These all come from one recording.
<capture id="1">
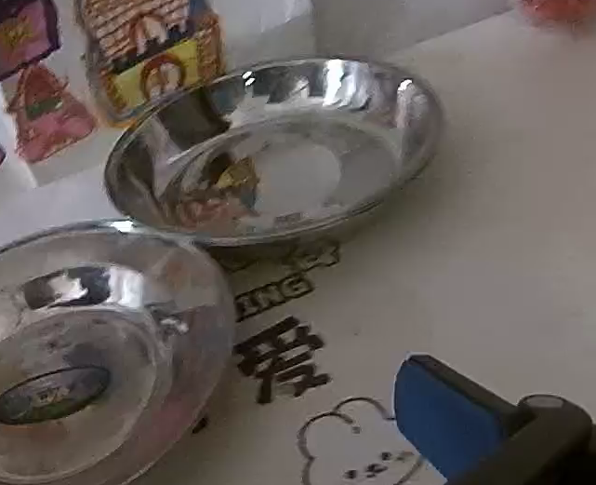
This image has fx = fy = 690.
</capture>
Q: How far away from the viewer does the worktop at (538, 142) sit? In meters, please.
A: 0.331 m.
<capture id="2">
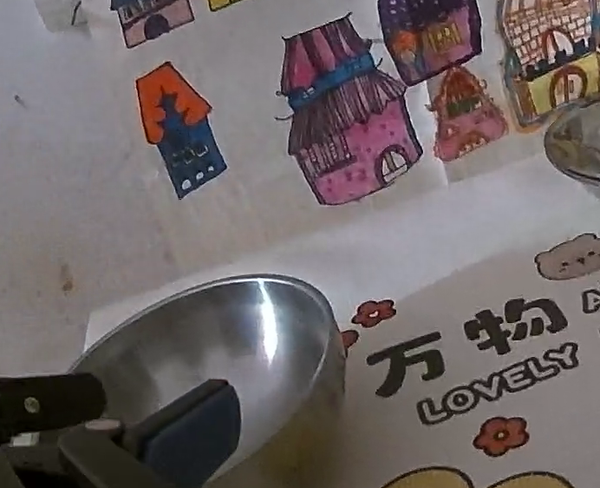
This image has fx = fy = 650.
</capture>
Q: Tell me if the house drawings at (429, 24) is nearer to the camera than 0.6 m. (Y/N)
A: Y.
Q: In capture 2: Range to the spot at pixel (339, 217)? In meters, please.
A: 0.407 m.
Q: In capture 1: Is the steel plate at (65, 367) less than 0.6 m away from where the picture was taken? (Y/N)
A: Y.
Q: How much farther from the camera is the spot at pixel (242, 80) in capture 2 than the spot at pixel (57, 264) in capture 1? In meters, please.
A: 0.079 m.
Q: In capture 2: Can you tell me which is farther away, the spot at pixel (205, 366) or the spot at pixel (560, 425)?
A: The spot at pixel (205, 366).
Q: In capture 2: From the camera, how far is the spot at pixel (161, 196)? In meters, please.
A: 0.400 m.
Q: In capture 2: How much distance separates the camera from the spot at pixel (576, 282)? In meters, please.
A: 0.263 m.
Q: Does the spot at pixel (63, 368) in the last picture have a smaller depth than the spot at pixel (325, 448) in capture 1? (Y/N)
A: N.
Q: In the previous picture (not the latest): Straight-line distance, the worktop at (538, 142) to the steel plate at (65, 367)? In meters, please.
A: 0.247 m.
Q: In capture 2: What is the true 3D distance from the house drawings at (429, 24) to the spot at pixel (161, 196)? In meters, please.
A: 0.195 m.
